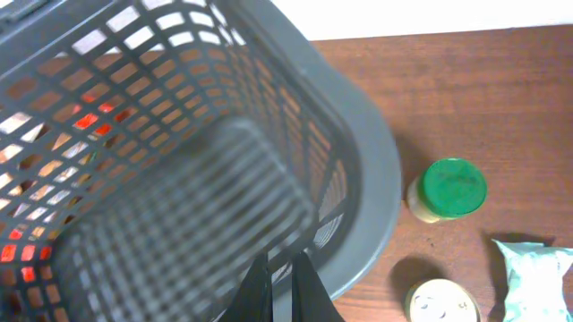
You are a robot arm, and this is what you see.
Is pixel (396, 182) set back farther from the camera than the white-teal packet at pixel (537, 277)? no
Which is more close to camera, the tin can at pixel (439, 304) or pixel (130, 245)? The tin can at pixel (439, 304) is in front.
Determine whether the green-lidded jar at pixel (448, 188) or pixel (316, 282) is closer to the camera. Pixel (316, 282) is closest.
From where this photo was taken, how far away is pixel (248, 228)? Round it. About 40 centimeters from the camera.
